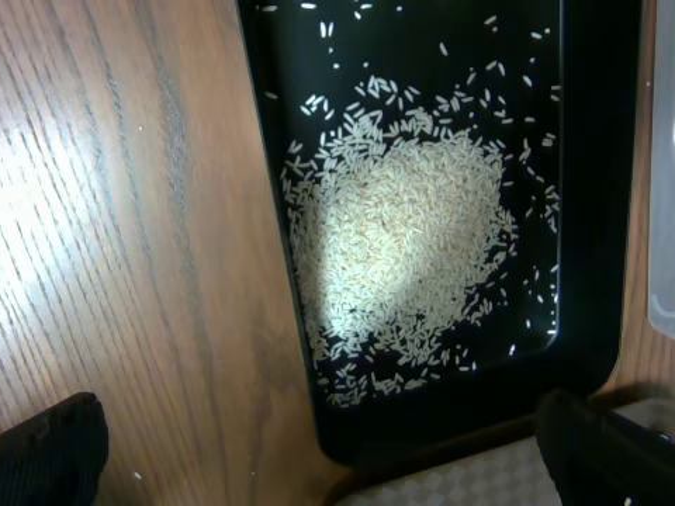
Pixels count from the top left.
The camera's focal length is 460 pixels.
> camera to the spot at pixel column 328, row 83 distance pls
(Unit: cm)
roughly 22.7 cm
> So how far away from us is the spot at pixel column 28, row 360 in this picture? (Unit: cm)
roughly 22.9 cm
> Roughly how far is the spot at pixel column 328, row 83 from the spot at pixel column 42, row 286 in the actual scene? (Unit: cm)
roughly 17.5 cm
